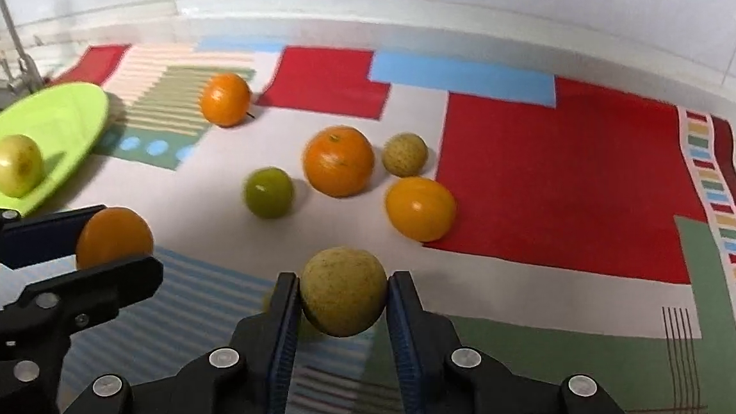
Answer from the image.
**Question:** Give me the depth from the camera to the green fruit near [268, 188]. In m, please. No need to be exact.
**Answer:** about 0.21 m

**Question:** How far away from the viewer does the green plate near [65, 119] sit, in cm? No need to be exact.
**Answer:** about 31 cm

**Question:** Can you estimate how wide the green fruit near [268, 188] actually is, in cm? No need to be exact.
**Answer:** about 3 cm

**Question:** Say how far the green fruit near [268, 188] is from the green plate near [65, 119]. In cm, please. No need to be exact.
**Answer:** about 26 cm

